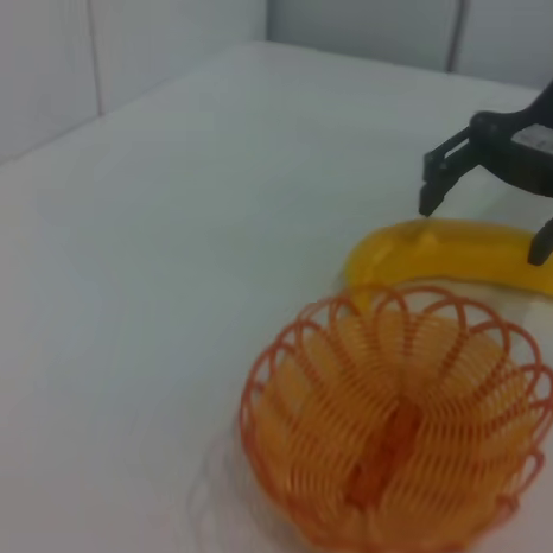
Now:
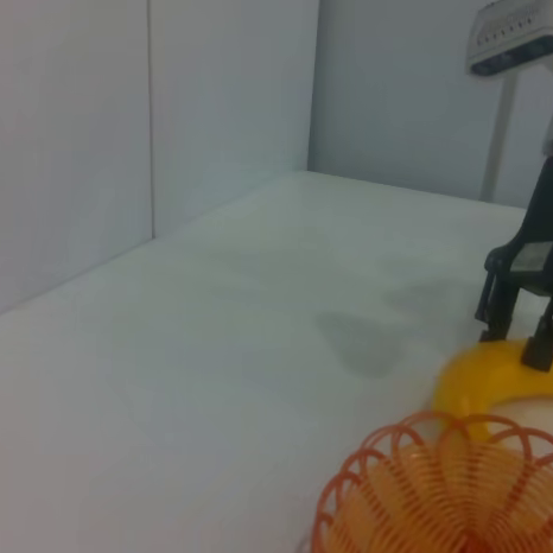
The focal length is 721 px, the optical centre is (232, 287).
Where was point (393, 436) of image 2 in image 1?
[330, 307]
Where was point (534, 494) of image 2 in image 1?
[467, 361]
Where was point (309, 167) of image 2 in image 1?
[268, 37]
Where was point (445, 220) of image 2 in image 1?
[406, 93]
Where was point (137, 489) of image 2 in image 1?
[77, 364]
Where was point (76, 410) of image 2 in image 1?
[16, 288]
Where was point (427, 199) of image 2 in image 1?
[389, 72]
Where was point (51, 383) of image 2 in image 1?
out of view
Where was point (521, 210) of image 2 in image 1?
[489, 83]
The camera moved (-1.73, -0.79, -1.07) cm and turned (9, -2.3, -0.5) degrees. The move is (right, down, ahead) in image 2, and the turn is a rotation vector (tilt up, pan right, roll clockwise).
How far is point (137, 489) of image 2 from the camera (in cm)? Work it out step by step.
Match in image 1: (77, 364)
Lens distortion: small
With the camera's turn undone = (77, 364) rotated by (-9, 2.3, 0.5) degrees = (102, 479)
Shift in x = 102 - 137 = -35 px
Pixels from centre = 102 - 232 = -130 px
Depth = (focal length * move right - pixels from centre * move ahead) / shift = (721 * (-1.73) - (-130) * (-1.07)) / (-35) = (-1247.33 - 139.1) / (-35) = -1386.43 / (-35) = 39.6 cm
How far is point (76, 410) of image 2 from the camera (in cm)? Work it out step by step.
Match in image 1: (16, 288)
Lens distortion: small
With the camera's turn undone = (16, 288) rotated by (-9, 2.3, 0.5) degrees = (44, 400)
Shift in x = 44 - 76 = -32 px
Pixels from centre = 44 - 232 = -188 px
Depth = (focal length * move right - pixels from centre * move ahead) / shift = (721 * (-1.73) - (-188) * (-1.07)) / (-32) = (-1247.33 - 201.16) / (-32) = -1448.49 / (-32) = 45.3 cm
